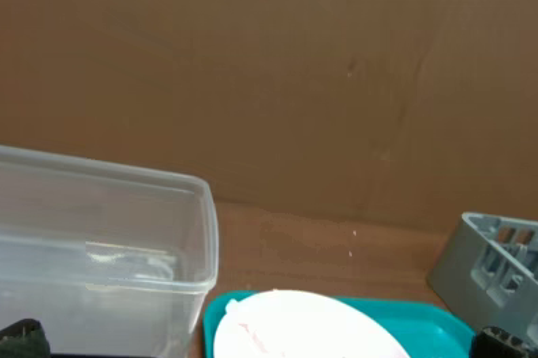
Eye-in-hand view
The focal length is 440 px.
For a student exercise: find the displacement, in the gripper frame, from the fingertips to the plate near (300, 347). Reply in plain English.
Approximately 38 millimeters to the right, 241 millimeters down and 232 millimeters forward.
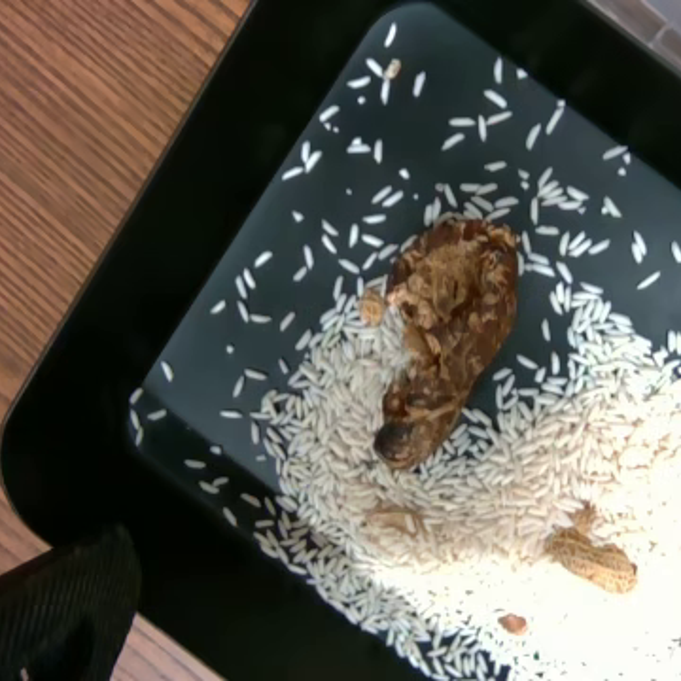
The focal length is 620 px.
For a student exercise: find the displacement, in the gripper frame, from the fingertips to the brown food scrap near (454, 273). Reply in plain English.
Approximately 6 millimeters to the right, 19 millimeters up and 77 millimeters forward.
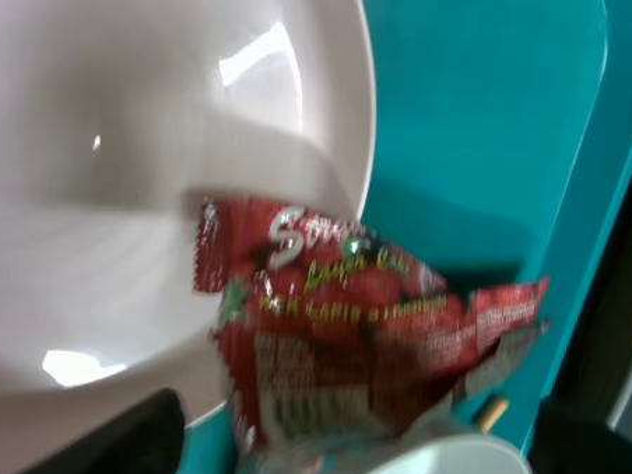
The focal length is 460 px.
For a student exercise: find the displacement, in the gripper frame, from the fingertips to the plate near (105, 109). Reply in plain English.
Approximately 64 millimeters to the left, 55 millimeters up and 47 millimeters forward.
